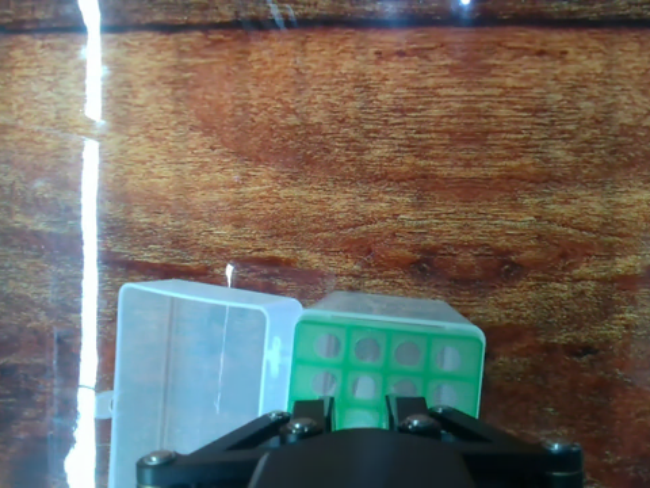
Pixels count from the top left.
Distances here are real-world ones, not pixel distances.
Query: Based on this photo, what's the distance between the spot at 295,256 and the spot at 446,214? Reply in plain English.
Result: Going straight from the spot at 295,256 to the spot at 446,214 covers 102 mm.
Query: Could you estimate how far the spot at 408,91 is from the camera? Reply in plain English.
Result: The distance between the lens and the spot at 408,91 is 393 mm.
Query: Based on this photo, what's the distance between the spot at 367,259 and the spot at 210,95? Reply in plain English.
Result: distance from the spot at 367,259 to the spot at 210,95 is roughly 149 mm
Query: What's the camera depth reading for the spot at 367,259? Reply in plain English.
Result: The range from the camera to the spot at 367,259 is 400 mm.
